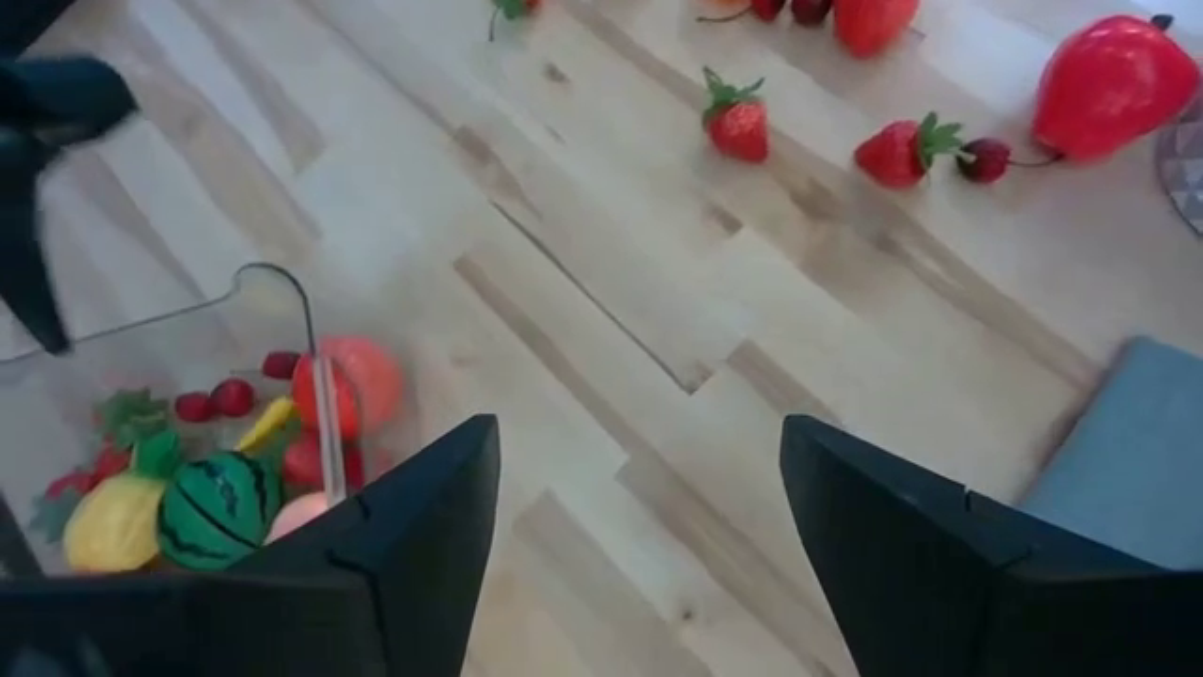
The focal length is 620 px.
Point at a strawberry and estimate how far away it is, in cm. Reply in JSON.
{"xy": [737, 115], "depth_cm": 31.8}
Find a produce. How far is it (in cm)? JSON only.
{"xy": [867, 36], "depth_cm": 32.3}
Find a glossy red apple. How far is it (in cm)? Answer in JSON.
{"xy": [1121, 74], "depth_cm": 26.5}
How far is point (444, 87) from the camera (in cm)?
39.4
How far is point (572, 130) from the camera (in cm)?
36.8
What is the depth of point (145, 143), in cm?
43.9
